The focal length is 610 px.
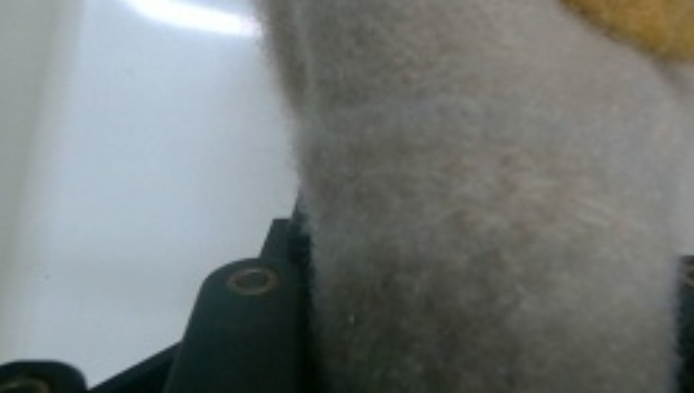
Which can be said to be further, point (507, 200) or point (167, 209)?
point (167, 209)

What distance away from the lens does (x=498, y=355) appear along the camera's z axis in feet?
0.195

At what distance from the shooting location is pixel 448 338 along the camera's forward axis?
0.201ft

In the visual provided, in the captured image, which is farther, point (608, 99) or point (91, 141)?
point (91, 141)

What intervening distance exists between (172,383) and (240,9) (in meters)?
0.159

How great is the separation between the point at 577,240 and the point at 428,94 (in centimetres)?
2.3

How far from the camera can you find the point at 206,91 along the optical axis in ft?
0.649

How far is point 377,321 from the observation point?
0.217 feet

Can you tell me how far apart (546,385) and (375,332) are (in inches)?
0.73

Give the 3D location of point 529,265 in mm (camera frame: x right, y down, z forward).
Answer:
(19, 7, 62)

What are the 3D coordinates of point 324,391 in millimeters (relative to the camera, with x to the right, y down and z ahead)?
(-2, 22, 69)

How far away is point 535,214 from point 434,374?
0.065ft

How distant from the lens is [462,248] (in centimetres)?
6.3

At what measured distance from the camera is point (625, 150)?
7.1 centimetres

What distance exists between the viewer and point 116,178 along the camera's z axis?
19.1cm

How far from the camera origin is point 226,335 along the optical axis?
0.239 ft

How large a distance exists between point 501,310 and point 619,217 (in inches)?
0.72

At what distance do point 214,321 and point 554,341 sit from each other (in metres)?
0.040

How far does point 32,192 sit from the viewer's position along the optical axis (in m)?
0.187

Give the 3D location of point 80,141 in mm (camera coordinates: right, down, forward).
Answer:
(-80, -16, 191)
